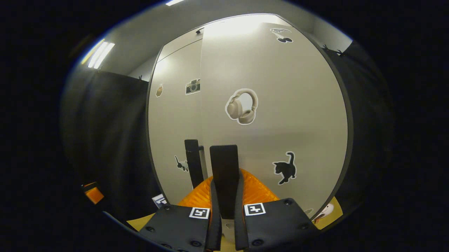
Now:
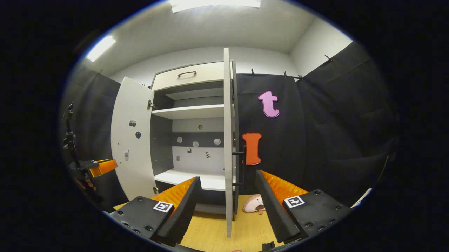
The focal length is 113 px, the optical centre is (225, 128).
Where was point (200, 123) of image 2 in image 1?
hidden
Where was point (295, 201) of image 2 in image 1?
on the gripper
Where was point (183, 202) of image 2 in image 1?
on the gripper
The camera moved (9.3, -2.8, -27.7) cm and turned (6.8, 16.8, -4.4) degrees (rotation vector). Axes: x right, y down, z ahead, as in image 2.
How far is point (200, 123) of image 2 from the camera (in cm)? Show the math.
Match in image 1: hidden, so can't triangulate
Depth ≈ 80.1 cm
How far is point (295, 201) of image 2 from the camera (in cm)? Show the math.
Match in image 1: it moves with the camera, so can't triangulate
Depth ≈ 5.7 cm
